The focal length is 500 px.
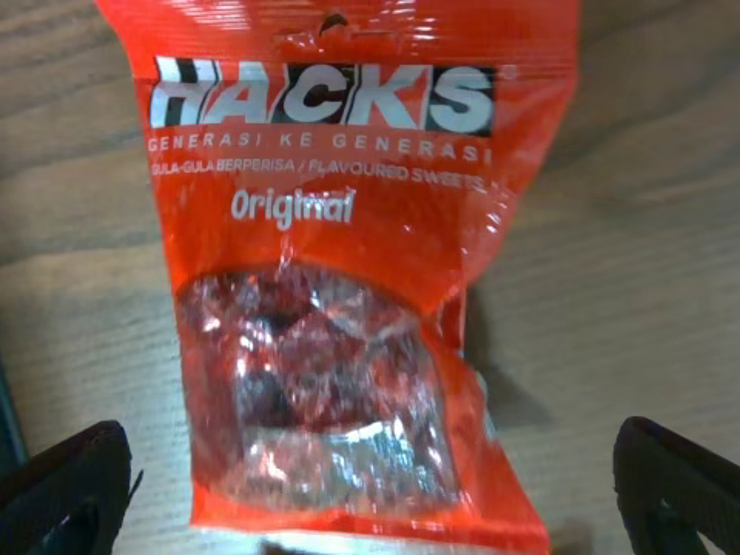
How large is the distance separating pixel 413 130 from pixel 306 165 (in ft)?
0.086

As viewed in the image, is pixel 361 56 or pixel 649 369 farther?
pixel 649 369

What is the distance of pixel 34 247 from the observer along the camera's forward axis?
0.155 m

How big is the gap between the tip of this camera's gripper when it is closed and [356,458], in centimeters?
3.0

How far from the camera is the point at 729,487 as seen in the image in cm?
6.5

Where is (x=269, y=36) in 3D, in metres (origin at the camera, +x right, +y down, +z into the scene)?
(-0.026, -0.061, 0.125)

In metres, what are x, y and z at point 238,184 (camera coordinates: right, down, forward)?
(-0.030, -0.021, 0.114)

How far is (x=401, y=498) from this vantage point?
0.418ft

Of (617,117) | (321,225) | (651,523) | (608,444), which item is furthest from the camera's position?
(608,444)

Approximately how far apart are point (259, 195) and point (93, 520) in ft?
0.232

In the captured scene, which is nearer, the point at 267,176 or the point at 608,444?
the point at 267,176

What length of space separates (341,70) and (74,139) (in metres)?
0.083

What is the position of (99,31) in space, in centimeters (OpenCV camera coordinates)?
(-7.5, -6.8, 13.7)

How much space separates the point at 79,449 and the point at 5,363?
112mm

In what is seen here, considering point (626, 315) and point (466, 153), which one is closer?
point (466, 153)

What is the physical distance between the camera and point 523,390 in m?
0.160

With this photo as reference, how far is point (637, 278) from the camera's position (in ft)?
0.489

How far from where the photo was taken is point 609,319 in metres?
0.153

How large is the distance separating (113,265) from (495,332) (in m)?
0.121

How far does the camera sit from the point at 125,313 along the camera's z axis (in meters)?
0.159

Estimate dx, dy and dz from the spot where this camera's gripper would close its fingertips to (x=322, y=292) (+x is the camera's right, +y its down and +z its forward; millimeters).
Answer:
(-9, -31, 17)

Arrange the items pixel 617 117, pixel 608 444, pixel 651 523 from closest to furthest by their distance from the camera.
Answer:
1. pixel 651 523
2. pixel 617 117
3. pixel 608 444

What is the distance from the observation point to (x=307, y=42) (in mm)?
126

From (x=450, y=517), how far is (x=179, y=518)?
10.5 centimetres

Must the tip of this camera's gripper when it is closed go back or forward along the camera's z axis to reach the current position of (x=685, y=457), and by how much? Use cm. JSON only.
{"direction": "back", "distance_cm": 2.1}

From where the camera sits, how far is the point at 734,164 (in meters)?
0.139

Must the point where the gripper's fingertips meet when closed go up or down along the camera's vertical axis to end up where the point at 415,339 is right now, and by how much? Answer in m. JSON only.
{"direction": "up", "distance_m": 0.020}
